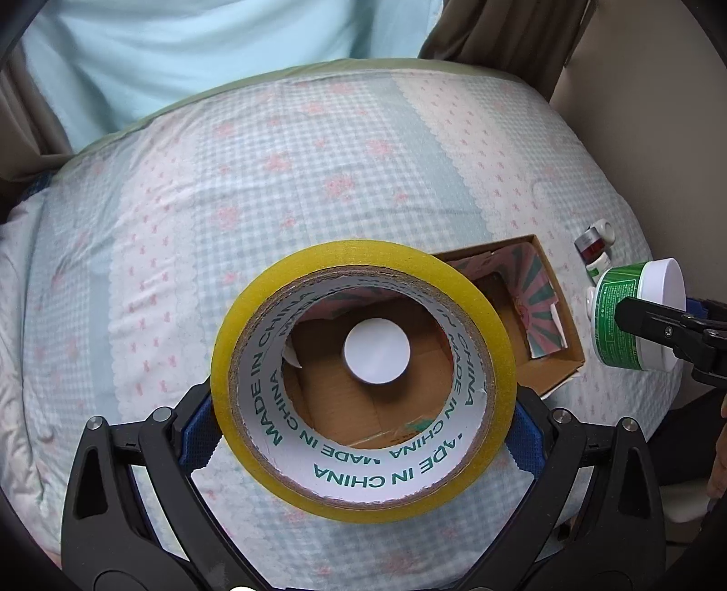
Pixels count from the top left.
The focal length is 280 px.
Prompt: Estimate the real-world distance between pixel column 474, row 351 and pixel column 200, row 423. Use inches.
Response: About 3.7 in apart.

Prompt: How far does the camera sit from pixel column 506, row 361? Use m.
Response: That's 0.077 m.

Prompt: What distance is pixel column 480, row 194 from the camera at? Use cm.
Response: Estimated at 41.0 cm.

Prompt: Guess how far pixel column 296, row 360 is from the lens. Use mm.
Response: The depth is 278 mm.

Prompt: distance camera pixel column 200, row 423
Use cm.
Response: Approximately 7.0 cm.

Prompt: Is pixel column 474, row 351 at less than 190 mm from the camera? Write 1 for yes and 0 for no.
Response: 1

